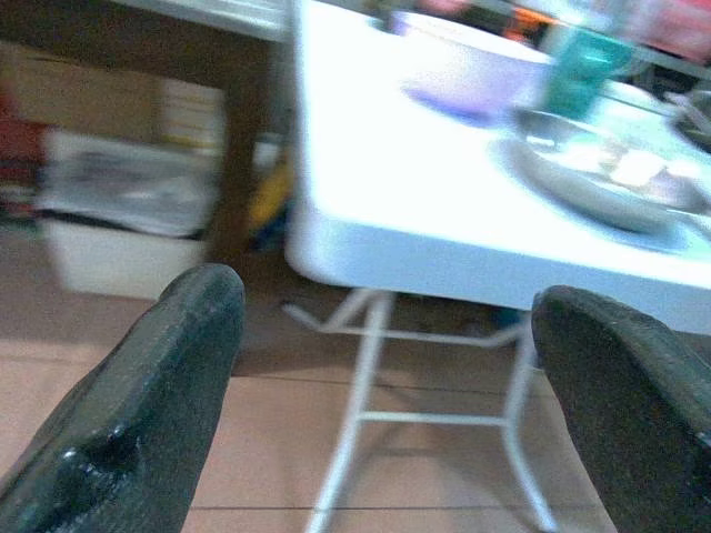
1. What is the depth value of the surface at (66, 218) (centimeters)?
around 88.3 centimeters
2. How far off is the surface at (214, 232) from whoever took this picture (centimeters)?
around 77.9 centimeters
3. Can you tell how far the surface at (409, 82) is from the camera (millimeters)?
around 442 millimeters
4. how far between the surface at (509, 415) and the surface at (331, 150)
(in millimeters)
around 776 millimeters
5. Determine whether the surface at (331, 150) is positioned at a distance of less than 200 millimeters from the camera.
no
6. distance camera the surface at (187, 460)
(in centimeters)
around 7.2 centimeters
